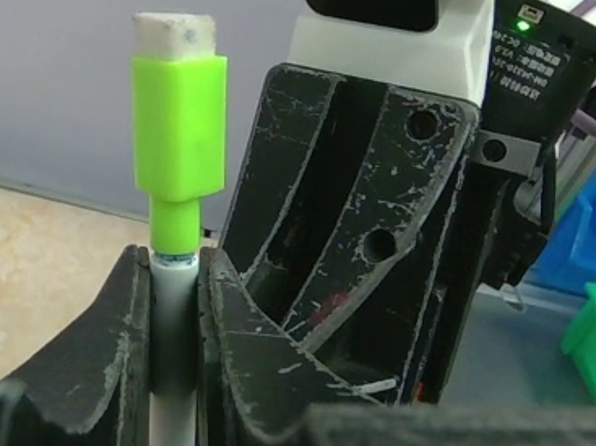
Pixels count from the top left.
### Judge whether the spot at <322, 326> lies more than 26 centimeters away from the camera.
No.

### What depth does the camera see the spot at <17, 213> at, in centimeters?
About 73.3 centimeters.

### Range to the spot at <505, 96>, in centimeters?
About 24.9 centimeters.

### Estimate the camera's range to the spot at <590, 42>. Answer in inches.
About 9.7 inches.

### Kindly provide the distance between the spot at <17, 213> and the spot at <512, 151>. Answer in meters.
About 0.646 meters.

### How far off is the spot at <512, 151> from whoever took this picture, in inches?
About 7.8 inches.

